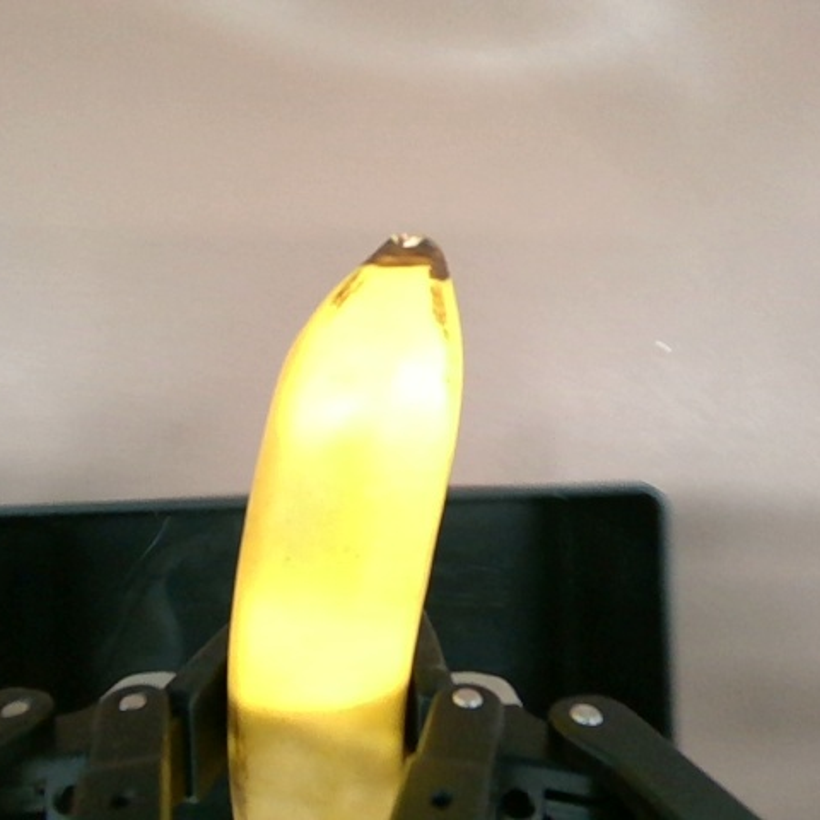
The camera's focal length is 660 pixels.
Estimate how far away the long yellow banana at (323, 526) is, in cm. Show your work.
True size ~ 3.4 cm
Edges: (246, 514), (433, 545)
Size in pixels = sqrt((433 - 246)**2 + (545 - 514)**2) = 190 px
Distance from the camera = focal length * true size / size in pixels = 660 * 3.4 / 190 = 11.8 cm
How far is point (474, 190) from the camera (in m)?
0.385
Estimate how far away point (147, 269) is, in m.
0.370
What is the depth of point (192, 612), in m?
0.365
